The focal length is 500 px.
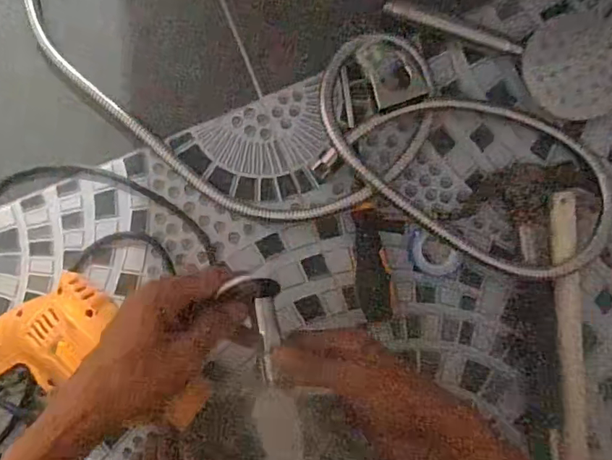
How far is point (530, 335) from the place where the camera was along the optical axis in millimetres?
467

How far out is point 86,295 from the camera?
16.01 inches

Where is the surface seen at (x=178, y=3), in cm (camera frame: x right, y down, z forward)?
(-12.3, -21.7, 45.9)

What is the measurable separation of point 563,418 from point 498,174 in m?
0.22

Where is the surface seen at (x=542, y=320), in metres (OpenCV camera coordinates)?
(0.209, 0.080, 0.465)

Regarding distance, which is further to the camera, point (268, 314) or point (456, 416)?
point (456, 416)

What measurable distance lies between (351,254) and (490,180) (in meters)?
0.14

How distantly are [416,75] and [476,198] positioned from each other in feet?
0.41

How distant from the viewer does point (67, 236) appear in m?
0.46

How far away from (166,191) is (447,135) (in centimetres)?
26.9

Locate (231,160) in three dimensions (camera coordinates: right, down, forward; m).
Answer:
(-0.071, -0.066, 0.461)

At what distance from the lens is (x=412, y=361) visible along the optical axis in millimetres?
477

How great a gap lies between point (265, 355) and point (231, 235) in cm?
14.9

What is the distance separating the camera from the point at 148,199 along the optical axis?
45.8 centimetres

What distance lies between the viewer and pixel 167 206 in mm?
459

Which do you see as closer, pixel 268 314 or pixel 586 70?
pixel 268 314

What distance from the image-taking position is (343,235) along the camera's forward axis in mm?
467

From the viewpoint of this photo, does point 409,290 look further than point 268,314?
Yes

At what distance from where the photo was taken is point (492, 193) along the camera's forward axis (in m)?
0.47

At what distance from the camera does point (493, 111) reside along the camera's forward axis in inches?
18.43

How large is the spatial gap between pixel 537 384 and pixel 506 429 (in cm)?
4.9
